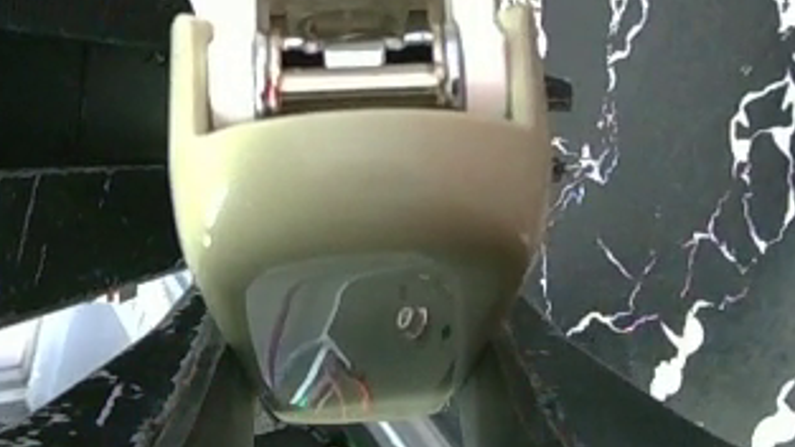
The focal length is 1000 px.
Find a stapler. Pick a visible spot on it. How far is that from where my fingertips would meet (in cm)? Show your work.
Where the fingertips would meet: at (366, 283), depth ~ 14.9 cm
Stapler: at (361, 118), depth ~ 8.9 cm
Ahead = object depth - fingertip depth = 8.9 - 14.9 = -6.0 cm
Right of the fingertips ~ 0.0 cm
Down from the fingertips ~ -2.2 cm
Distance = sqrt(ahead**2 + right**2 + down**2) = sqrt((-6.0)**2 + 0.0**2 + (-2.2)**2) = 6.4 cm
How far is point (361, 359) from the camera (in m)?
0.12
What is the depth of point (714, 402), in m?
0.27
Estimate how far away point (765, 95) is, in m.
0.26
